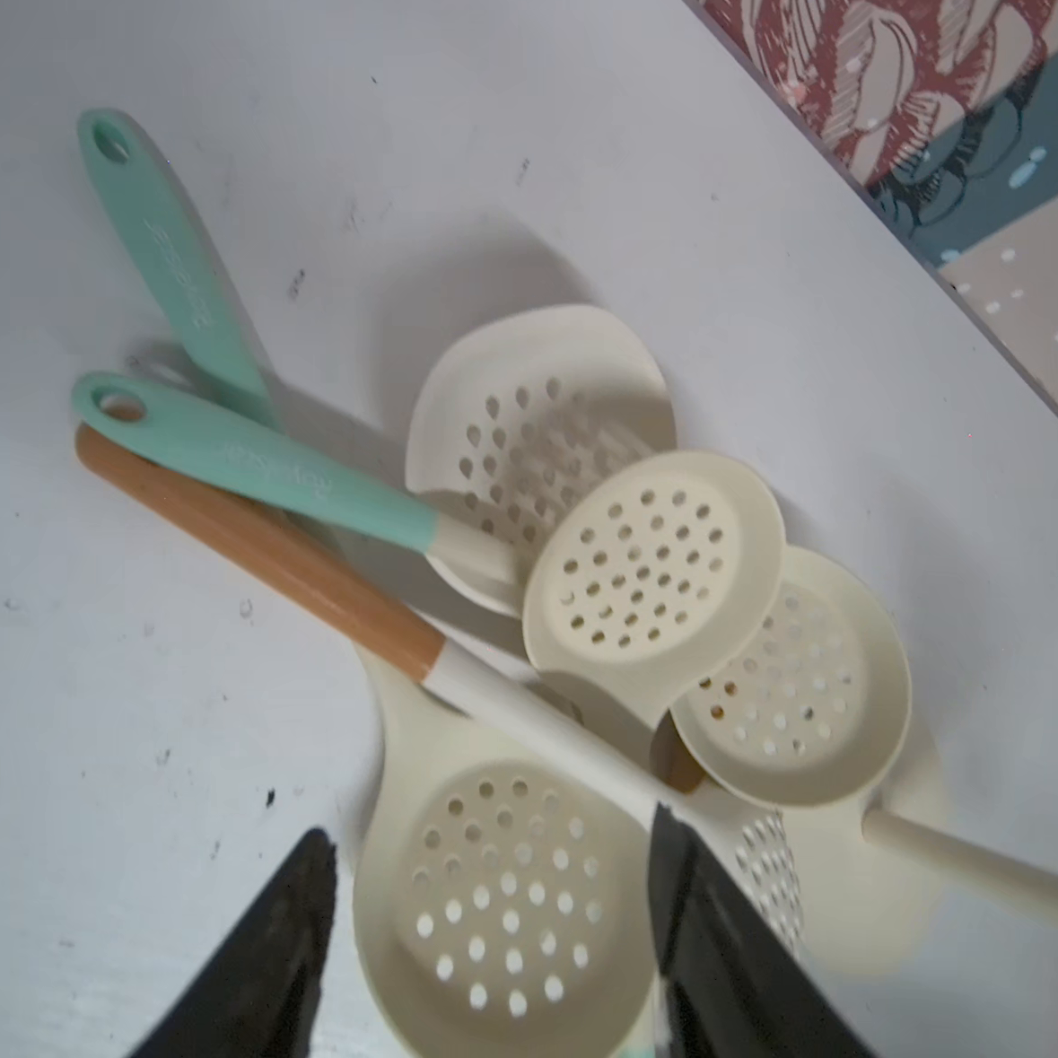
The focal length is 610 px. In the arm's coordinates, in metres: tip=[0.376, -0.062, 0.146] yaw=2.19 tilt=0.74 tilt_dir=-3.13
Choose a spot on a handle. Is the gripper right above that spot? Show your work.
Handle: at (148, 207)
Where the gripper would land: (319, 704)
Offset right in the image ≈ -0.061 m
Offset up in the image ≈ 0.152 m
Image right, in the arm's axes = (cos(yaw), sin(yaw)) = (cos(2.19), sin(2.19)) = (-0.580, 0.814)
Image up, in the arm's axes = (-sin(yaw), cos(yaw)) = (-0.814, -0.580)
Move = offset right · image right + offset up · image up = -0.061 · (-0.580, 0.814) + 0.152 · (-0.814, -0.580) = (-0.088, -0.138) m
Goal = tip + move = (0.376, -0.062) + (-0.088, -0.138) = (0.288, -0.200) m
Length of the move = √((-0.088)² + (-0.138)²) = 0.164 m
Lined up (within 0.02 m)? 0.164 ≥ 0.02, so no
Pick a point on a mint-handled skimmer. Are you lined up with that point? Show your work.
Mint-handled skimmer: at (189, 435)
Where the gripper would land: (319, 704)
Offset right in the image ≈ -0.046 m
Offset up in the image ≈ 0.079 m
Image right, in the arm's axes = (cos(yaw), sin(yaw)) = (cos(2.19), sin(2.19)) = (-0.580, 0.814)
Image up, in the arm's axes = (-sin(yaw), cos(yaw)) = (-0.814, -0.580)
Move = offset right · image right + offset up · image up = -0.046 · (-0.580, 0.814) + 0.079 · (-0.814, -0.580) = (-0.038, -0.083) m
Goal = tip + move = (0.376, -0.062) + (-0.038, -0.083) = (0.338, -0.145) m
Length of the move = √((-0.038)² + (-0.083)²) = 0.091 m
Lined up (within 0.02 m)? 0.091 ≥ 0.02, so no
